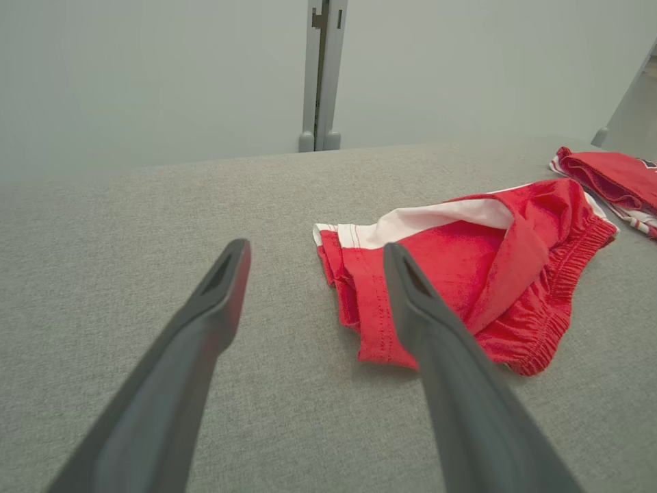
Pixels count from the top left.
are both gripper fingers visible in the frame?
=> Yes, both gripper fingers are in view.
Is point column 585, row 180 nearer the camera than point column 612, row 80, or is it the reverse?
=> point column 585, row 180
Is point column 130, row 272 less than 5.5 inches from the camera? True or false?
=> false
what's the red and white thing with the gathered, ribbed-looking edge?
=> It's a crumpled piece of clothing with a gathered, elastic-looking edge.
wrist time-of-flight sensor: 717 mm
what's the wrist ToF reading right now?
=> 717 mm
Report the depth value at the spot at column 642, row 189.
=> ~15.6 inches
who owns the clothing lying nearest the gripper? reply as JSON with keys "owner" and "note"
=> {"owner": null, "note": "can't tell who owns it from a photo"}
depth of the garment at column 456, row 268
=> ~9.6 inches
